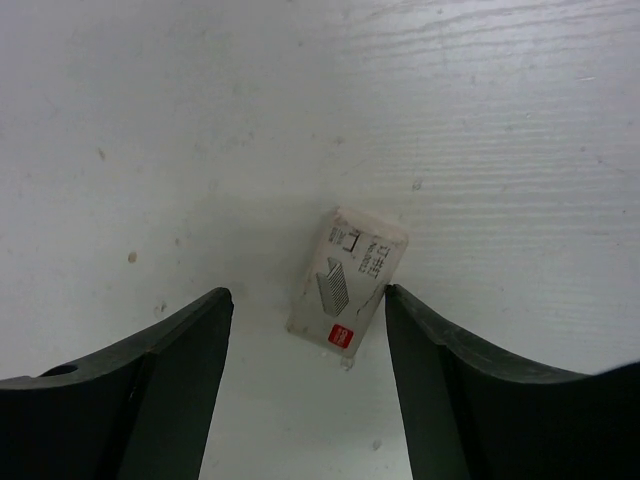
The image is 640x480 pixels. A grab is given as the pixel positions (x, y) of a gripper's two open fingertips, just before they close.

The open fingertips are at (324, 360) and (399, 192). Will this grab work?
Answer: Yes

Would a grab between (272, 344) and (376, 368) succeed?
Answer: No

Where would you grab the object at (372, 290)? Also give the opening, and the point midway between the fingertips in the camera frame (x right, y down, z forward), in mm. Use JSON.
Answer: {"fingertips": [[287, 252], [406, 302]], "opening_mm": 53, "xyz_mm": [10, 14, 165]}

